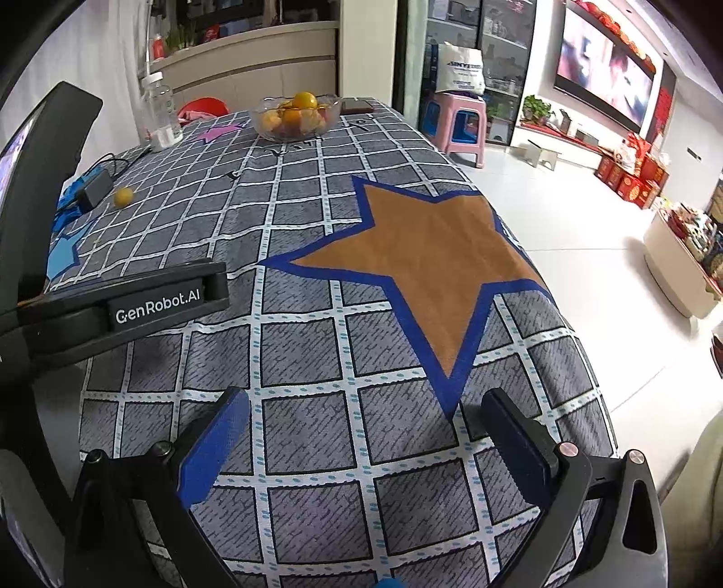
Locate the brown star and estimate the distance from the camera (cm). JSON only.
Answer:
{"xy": [425, 267], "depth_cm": 15.7}

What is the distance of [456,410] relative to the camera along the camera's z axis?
0.11m

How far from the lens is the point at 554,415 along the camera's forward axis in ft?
0.32

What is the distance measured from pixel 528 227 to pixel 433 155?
114.7 centimetres

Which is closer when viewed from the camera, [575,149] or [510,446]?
[510,446]

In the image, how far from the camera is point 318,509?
8.5 centimetres

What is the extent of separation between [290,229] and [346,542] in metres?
0.18

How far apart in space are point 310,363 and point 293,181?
0.18 metres

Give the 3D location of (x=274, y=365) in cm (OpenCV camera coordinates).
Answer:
(-4.2, 2.6, 12.2)

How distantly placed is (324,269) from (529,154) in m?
2.40

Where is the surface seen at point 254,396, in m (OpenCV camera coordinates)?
(-0.048, 0.039, 0.112)

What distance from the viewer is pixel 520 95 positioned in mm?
1392

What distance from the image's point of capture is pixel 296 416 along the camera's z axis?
109 mm

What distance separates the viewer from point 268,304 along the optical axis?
0.14 meters

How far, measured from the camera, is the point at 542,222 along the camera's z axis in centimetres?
116.2

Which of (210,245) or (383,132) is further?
(383,132)

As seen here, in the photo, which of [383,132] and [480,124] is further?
[480,124]

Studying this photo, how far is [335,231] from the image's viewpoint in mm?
181
